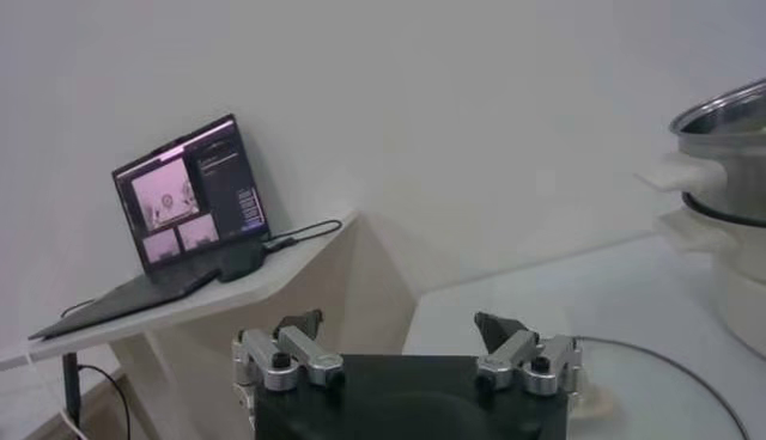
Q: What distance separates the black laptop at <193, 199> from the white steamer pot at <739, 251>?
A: 86.8 centimeters
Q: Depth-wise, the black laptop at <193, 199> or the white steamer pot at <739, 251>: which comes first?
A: The white steamer pot
